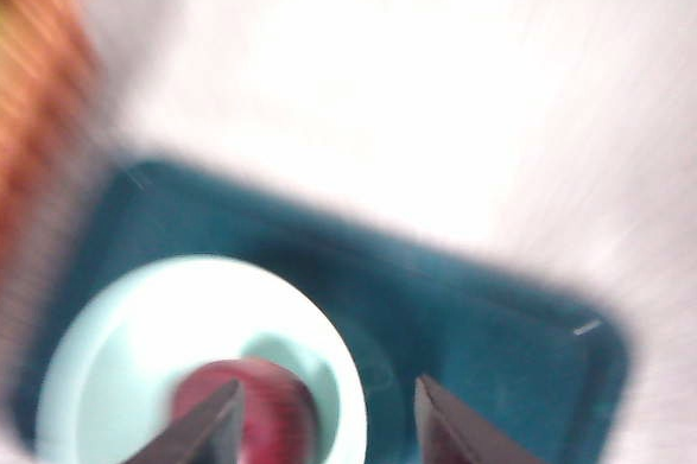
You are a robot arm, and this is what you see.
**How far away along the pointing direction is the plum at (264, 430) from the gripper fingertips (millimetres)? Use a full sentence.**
The forward distance from the fingertips along the gripper's axis to the plum at (264, 430) is 56 millimetres.

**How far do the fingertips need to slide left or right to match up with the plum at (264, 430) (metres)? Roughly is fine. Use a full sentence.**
The sideways correction needed to align the end effector with the plum at (264, 430) is 0.02 metres left.

